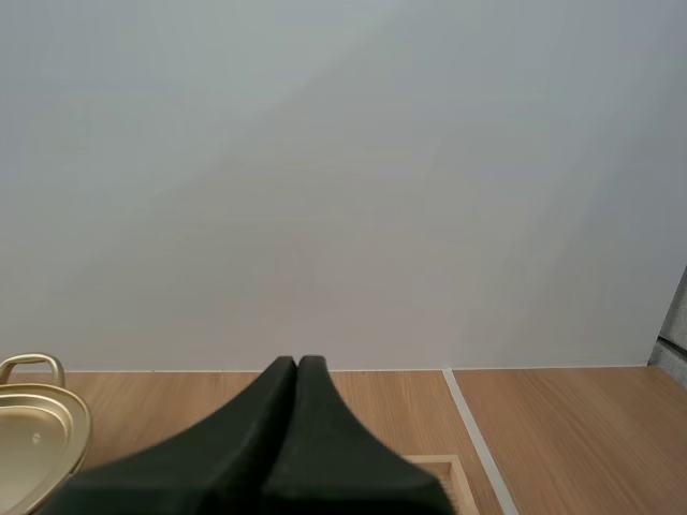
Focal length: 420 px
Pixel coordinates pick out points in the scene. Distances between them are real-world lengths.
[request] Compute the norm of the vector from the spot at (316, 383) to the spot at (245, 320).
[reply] Roughly 0.391 m.
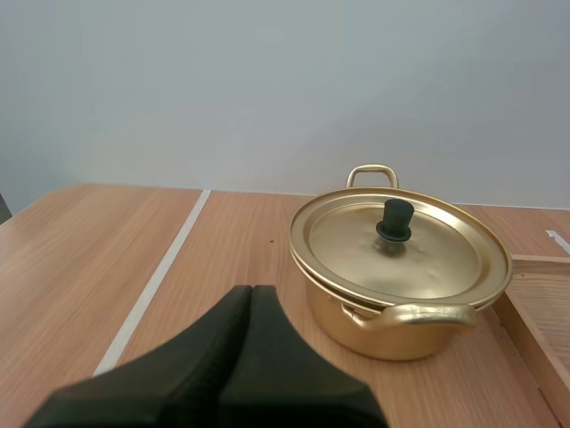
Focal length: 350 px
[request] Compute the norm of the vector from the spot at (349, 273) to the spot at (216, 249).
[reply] Roughly 0.185 m.
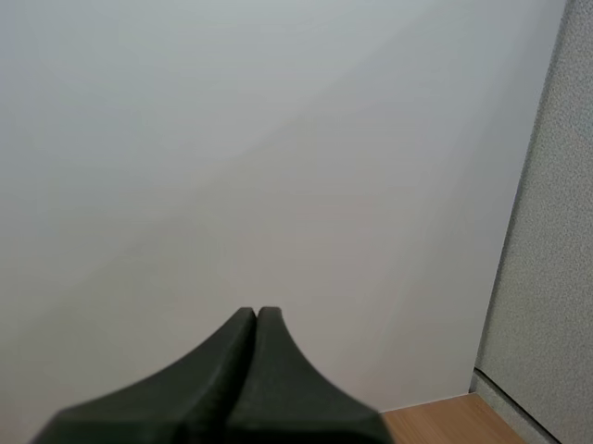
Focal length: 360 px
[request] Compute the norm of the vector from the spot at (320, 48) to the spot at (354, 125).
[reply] Roughly 0.079 m.
